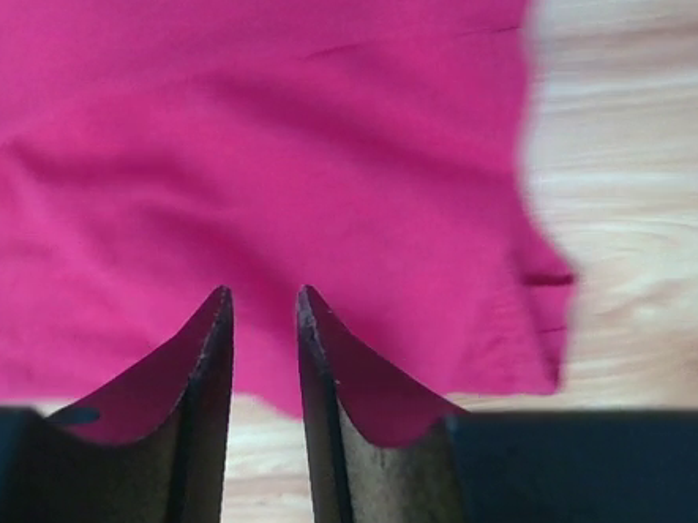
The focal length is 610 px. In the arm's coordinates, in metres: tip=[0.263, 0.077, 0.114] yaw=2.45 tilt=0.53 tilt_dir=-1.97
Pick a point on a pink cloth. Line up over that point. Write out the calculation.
Pink cloth: at (89, 95)
Where the gripper would land: (307, 185)
Offset right in the image ≈ -0.087 m
Offset up in the image ≈ 0.032 m
Image right, in the arm's axes = (cos(yaw), sin(yaw)) = (cos(2.45), sin(2.45)) = (-0.770, 0.638)
Image up, in the arm's axes = (-sin(yaw), cos(yaw)) = (-0.638, -0.770)
Move = offset right * image right + offset up * image up = -0.087 * (-0.770, 0.638) + 0.032 * (-0.638, -0.770) = (0.047, -0.080) m
New position = tip + move = (0.263, 0.077) + (0.047, -0.080) = (0.310, -0.003) m
Distance to move = sqrt(0.047^2 + (-0.080)^2) = 0.093 m
Lined up already (within 0.02 m)? 0.093 >= 0.02, so no
